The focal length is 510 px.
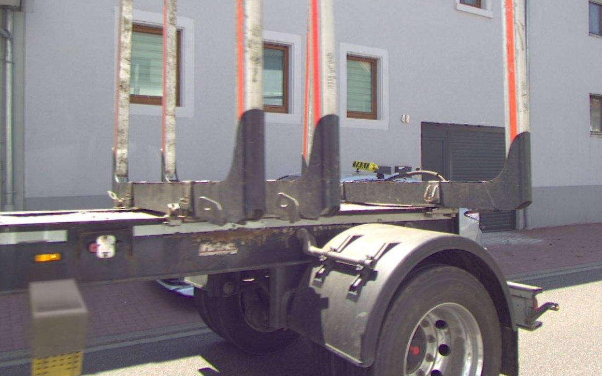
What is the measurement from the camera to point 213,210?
3.06 metres

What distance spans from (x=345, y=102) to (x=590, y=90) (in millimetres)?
14738

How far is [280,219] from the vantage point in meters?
3.07

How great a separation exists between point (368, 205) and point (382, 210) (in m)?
0.14

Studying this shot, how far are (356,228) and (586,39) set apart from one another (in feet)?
45.7

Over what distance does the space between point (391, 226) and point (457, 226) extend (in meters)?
0.42

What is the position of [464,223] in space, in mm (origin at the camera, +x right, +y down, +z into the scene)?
(1039, 213, 3285)

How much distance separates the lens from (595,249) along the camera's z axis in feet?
31.5

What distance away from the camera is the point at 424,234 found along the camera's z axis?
347 cm

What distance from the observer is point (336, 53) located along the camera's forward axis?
2371 mm

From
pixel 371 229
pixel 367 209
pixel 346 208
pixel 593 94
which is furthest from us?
pixel 593 94

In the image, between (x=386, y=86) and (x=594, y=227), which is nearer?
(x=386, y=86)

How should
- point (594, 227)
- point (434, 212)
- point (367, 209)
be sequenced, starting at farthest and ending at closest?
point (594, 227) > point (434, 212) > point (367, 209)

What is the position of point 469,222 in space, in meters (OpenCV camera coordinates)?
(1.07, 0.21, 3.28)

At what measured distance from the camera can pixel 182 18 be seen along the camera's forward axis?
4287 mm

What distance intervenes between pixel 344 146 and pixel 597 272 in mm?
6760

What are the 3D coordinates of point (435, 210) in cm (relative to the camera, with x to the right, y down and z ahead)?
(99, 16, 380)

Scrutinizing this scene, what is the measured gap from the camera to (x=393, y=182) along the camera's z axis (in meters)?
2.64

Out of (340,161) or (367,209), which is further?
(367,209)

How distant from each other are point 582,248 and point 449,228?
759 cm

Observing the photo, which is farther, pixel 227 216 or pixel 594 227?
pixel 594 227

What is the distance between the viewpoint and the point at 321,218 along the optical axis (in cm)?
293

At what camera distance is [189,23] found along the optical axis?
4.33 metres
